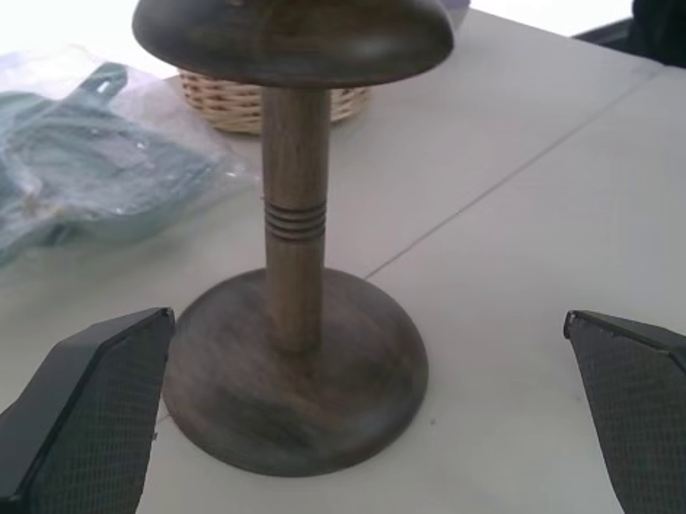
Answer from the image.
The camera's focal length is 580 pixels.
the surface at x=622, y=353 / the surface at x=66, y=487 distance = 8 centimetres
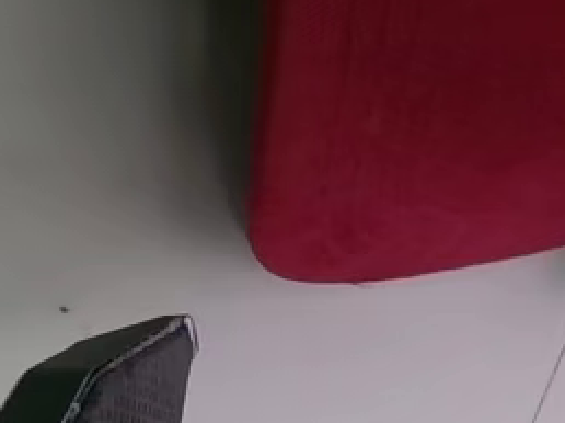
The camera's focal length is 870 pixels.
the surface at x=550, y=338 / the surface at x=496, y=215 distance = 12 centimetres
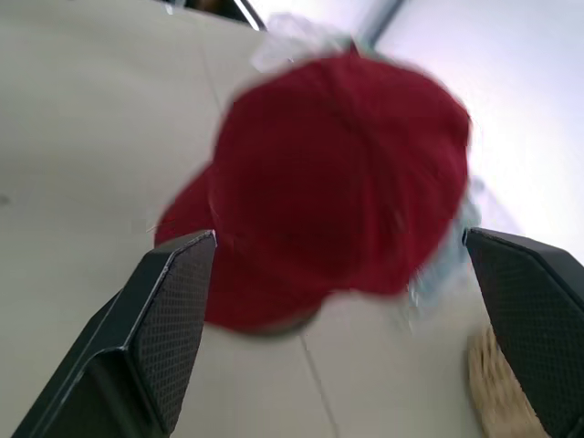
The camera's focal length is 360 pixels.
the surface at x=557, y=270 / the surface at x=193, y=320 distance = 8 centimetres
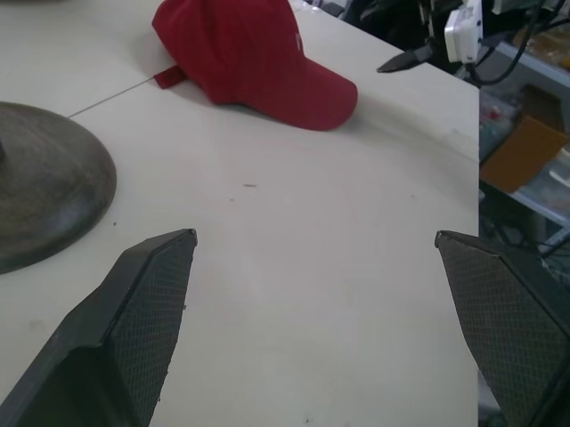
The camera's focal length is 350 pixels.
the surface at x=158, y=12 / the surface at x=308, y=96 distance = 19 centimetres
